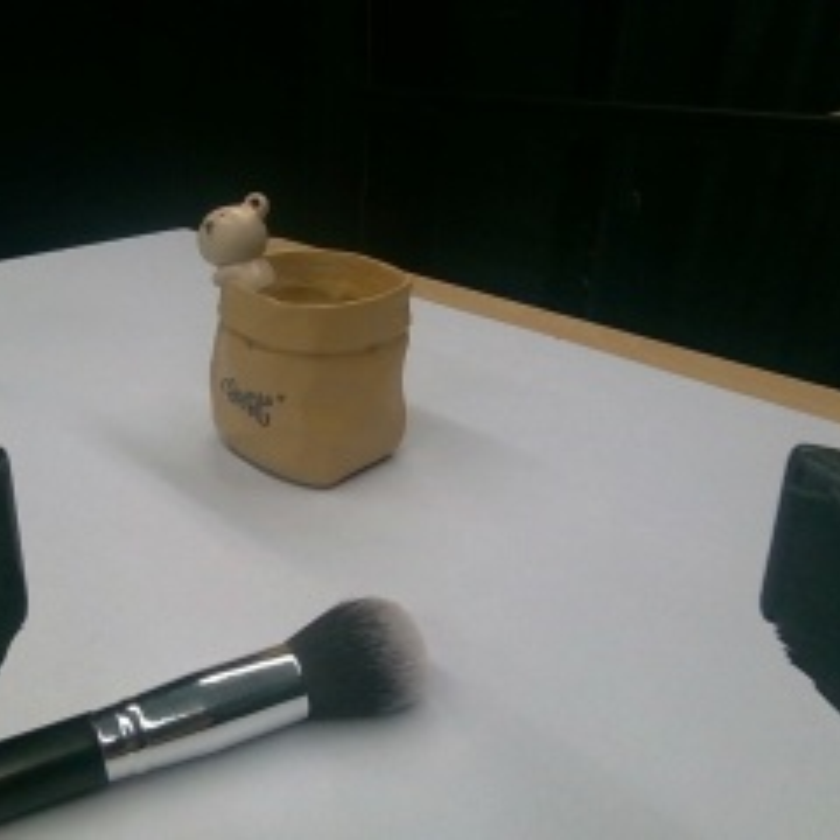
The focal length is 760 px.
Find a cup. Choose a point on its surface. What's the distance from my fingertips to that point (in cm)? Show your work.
Where the fingertips would meet: pixel (380, 464), depth ≈ 11.2 cm
Cup: pixel (309, 362), depth ≈ 28.0 cm
Ahead = object depth - fingertip depth = 28.0 - 11.2 = 16.8 cm
Right of the fingertips ≈ -1.3 cm
Down from the fingertips ≈ -2.8 cm
Total distance = sqrt(ahead^2 + right^2 + down^2) = sqrt(16.8^2 + (-1.3)^2 + (-2.8)^2) = 17.1 cm
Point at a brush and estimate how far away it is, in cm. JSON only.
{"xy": [190, 712], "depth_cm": 18.2}
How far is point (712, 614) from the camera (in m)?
0.242
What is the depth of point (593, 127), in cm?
117.2
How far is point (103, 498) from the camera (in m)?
0.298
